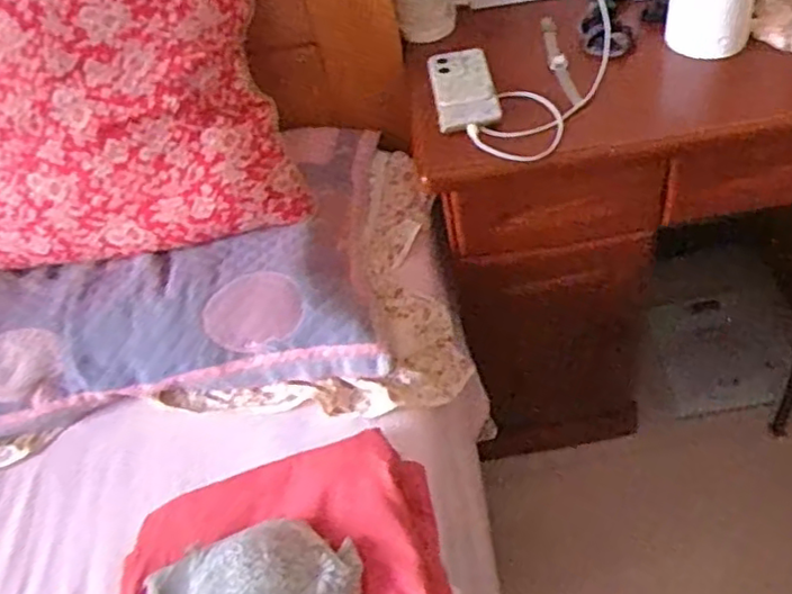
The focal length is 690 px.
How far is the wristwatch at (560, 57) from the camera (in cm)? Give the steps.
Endpoints: (542, 18), (574, 106)
True span ~ 12.9 cm
Span in pixels = sqrt((574 - 542)**2 + (106 - 18)**2) = 94 px
Depth = focal length * true span / span in pixels = 690 * 12.9 / 94 = 94.7 cm
